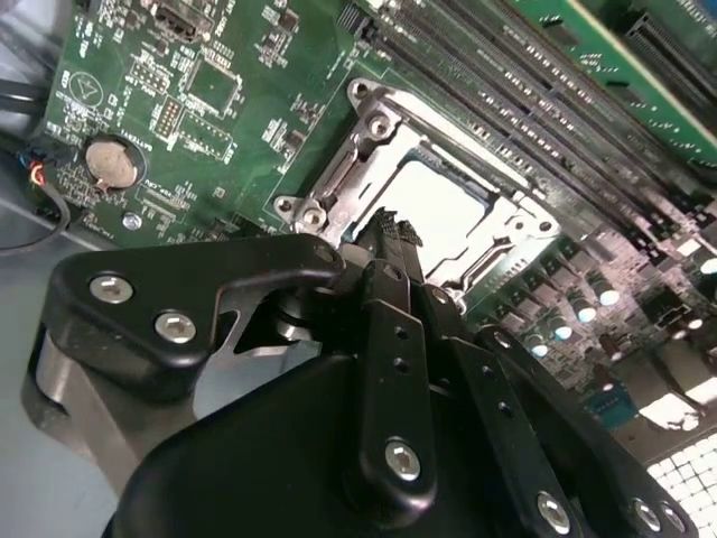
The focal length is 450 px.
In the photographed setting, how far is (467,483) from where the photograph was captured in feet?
0.23

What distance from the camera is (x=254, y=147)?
6.85 inches

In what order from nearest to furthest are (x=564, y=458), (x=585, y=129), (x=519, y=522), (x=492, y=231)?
(x=519, y=522) → (x=564, y=458) → (x=585, y=129) → (x=492, y=231)

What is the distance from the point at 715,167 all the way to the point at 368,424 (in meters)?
0.15

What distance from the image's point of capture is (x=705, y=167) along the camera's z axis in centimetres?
15.4

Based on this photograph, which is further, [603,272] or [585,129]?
[603,272]

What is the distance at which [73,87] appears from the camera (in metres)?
0.17

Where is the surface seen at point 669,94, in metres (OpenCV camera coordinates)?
(0.089, -0.049, 0.125)

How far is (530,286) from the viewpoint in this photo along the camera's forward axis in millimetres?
201

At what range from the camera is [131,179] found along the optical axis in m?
0.18

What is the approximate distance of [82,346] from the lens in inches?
2.63

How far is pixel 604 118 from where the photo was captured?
15.9 centimetres

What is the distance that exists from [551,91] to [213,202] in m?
0.14

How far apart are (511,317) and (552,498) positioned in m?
0.14

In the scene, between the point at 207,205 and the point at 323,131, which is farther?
the point at 207,205

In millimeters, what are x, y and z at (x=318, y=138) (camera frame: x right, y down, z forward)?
(-14, -49, 171)

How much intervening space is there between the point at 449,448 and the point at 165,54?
0.16 m

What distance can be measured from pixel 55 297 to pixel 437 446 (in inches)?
2.59

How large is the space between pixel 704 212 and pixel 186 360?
7.36 inches

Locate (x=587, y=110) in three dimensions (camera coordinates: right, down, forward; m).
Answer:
(0.082, -0.056, 0.157)

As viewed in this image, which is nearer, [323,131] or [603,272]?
[323,131]

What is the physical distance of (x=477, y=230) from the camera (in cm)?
18.1

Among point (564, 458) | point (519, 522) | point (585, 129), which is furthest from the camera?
point (585, 129)
